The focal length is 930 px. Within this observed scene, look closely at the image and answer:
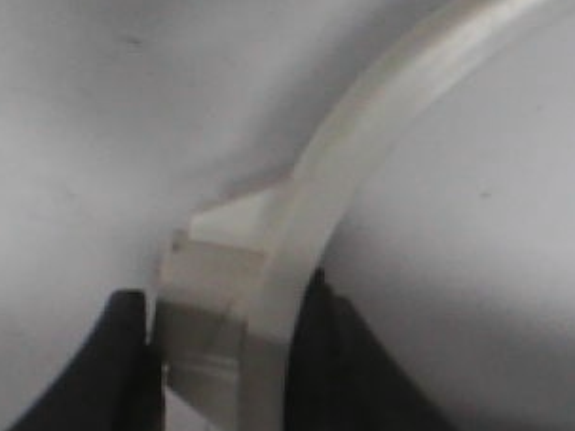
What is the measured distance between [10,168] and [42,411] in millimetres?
46

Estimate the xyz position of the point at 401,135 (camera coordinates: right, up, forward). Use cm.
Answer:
(1.5, 1.1, 12.5)

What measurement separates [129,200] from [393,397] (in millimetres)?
51

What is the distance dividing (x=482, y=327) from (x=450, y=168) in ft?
0.08

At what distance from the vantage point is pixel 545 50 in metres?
0.14

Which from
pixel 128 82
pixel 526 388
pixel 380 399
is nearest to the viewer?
pixel 380 399

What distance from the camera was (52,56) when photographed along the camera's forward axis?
0.407 ft

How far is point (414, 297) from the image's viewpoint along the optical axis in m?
0.14

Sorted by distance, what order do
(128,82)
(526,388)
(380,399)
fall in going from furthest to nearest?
(526,388) > (128,82) > (380,399)

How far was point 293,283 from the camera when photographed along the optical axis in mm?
124

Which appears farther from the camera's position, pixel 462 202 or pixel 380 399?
pixel 462 202

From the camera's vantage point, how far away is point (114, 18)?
0.12 meters

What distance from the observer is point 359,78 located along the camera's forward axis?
13.0 cm

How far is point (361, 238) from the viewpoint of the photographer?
0.452 ft

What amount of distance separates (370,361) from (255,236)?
0.03 metres

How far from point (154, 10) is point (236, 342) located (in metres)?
0.05

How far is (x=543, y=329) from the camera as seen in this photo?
14.6cm

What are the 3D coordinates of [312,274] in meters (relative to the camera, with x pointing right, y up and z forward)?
(0.003, -0.008, 0.126)

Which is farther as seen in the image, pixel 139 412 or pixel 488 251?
pixel 488 251

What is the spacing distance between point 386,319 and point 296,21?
0.152 feet

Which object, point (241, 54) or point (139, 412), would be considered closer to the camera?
point (139, 412)

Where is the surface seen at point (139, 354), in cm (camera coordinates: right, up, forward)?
(-1.7, -1.6, 10.8)

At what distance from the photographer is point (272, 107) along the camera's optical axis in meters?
0.13
